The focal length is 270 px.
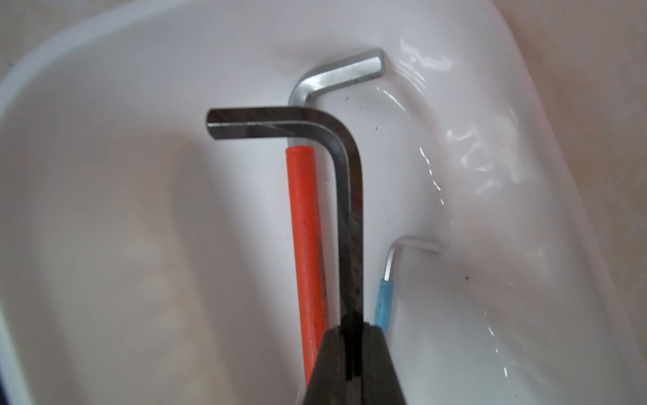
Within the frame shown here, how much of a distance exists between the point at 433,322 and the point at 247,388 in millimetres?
99

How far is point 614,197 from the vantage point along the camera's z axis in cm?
14.0

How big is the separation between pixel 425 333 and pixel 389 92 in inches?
4.72

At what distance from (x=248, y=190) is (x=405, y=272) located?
9.2 cm

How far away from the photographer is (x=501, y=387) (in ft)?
0.452

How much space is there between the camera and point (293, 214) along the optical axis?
13.3 centimetres

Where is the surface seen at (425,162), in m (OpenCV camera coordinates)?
(0.054, -0.020, 0.137)

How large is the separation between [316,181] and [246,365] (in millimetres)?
91

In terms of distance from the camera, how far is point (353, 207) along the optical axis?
84 millimetres

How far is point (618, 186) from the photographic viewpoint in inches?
5.52

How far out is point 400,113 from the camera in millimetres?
136

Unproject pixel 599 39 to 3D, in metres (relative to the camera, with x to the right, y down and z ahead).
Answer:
(0.166, -0.091, 0.145)

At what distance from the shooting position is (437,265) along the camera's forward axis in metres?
0.141

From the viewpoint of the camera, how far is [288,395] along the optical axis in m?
0.142

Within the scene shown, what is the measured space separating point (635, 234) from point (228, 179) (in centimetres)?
22.9

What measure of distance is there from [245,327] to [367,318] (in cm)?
6.2

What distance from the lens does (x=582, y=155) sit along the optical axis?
14.1cm

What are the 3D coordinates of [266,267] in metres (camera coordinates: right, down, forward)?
(-0.029, 0.031, 0.144)
